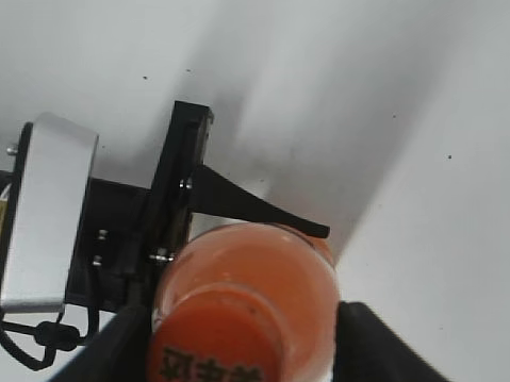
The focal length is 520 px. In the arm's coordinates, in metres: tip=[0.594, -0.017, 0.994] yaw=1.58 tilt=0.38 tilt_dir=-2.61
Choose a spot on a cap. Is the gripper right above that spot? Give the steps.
Cap: pixel (217, 366)
Where the gripper would land: (244, 345)
Gap right in the image ≈ -0.002 m
Gap up in the image ≈ 0.001 m
Image right, in the arm's axes = (cos(yaw), sin(yaw)) = (cos(1.58), sin(1.58)) = (-0.009, 1.000)
Image up, in the arm's axes = (-sin(yaw), cos(yaw)) = (-1.000, -0.009)
Move = gap right × image right + gap up × image up = -0.002 × (-0.009, 1.000) + 0.001 × (-1.000, -0.009) = (-0.001, -0.002) m
Goal = tip + move = (0.594, -0.017) + (-0.001, -0.002) = (0.593, -0.019) m
Length of the move = √((-0.001)² + (-0.002)²) = 0.002 m
Lined up (within 0.02 m)? 0.002 < 0.02, so yes
